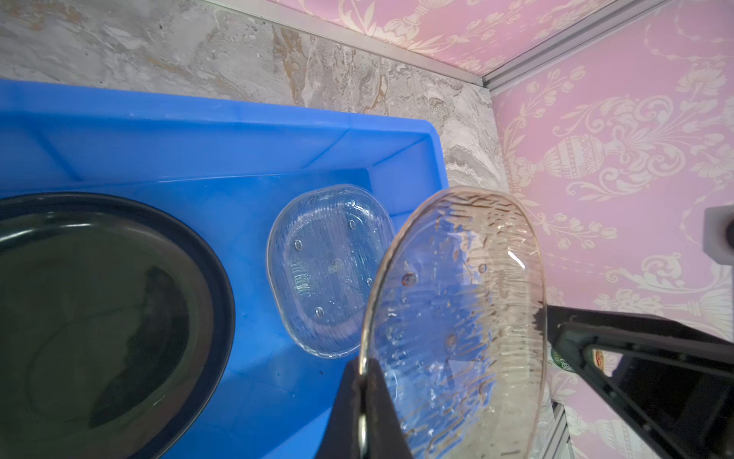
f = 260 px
1. I'd like the distance from the camera to the spot at (x=551, y=313). Give it in cm. Answer in JSON.
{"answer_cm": 17.5}
2. Is the distance from the camera to the spot at (x=215, y=332) smaller than the distance from the camera to the spot at (x=259, y=267)? Answer in JSON.
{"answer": true}
3. How much farther off is the spot at (x=268, y=395) than the spot at (x=132, y=216)? Give it in cm. Answer in JSON.
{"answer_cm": 6.1}
4. Which is nearer to the camera, would you say: the spot at (x=632, y=371) or the spot at (x=306, y=417)? Answer in JSON.
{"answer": "spot at (x=632, y=371)"}
5. The spot at (x=215, y=332) is how far from the spot at (x=306, y=417)? Give it in cm. Answer in JSON.
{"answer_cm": 12.2}
